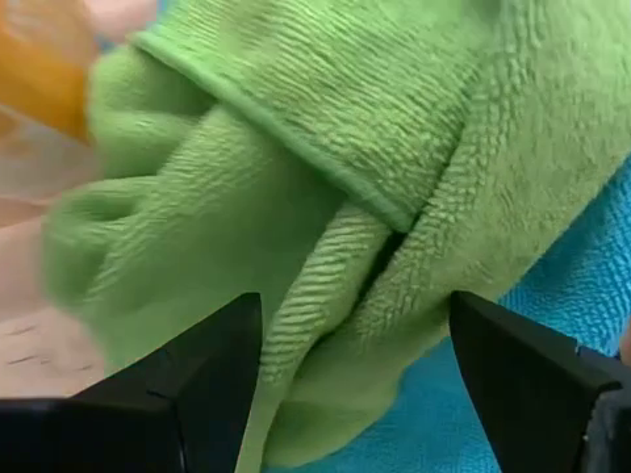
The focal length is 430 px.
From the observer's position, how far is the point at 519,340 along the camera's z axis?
0.075 metres

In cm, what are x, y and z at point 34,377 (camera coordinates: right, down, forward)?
(-13.3, 6.7, 20.1)

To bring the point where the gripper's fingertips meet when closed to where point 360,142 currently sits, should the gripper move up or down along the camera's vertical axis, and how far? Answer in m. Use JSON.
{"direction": "up", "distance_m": 0.039}

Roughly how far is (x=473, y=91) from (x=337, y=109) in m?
0.030

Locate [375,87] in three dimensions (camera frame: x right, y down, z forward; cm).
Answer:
(1.3, -3.3, 9.4)

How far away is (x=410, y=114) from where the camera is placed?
0.303 ft

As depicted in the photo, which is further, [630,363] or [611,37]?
[630,363]

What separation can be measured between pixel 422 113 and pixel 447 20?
2.4 centimetres

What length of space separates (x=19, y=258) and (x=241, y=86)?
168 millimetres

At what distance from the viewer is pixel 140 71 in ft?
0.382

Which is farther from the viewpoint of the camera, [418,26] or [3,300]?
[3,300]

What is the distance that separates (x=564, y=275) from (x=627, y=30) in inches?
2.66

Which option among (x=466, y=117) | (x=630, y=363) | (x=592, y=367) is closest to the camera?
(x=592, y=367)

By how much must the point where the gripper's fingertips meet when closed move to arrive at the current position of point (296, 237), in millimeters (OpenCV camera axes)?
(-17, -18, 4)

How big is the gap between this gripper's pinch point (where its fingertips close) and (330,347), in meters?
0.013

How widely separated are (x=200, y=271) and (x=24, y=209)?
0.137 metres

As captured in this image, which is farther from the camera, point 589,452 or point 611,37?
point 611,37

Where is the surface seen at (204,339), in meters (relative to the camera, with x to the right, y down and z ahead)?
(-0.020, 0.018, 0.076)

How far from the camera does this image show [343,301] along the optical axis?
98 mm

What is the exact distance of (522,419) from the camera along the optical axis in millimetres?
74

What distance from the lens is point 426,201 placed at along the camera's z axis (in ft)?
0.308

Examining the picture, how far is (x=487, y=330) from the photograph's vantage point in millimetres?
86

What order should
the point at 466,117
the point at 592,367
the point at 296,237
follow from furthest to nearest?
the point at 296,237, the point at 466,117, the point at 592,367

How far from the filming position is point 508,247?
0.104 metres

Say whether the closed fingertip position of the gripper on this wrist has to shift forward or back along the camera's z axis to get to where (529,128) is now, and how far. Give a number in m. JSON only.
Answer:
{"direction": "back", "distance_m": 0.018}

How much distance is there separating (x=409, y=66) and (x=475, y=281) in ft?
0.180

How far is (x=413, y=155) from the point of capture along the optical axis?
0.092 metres
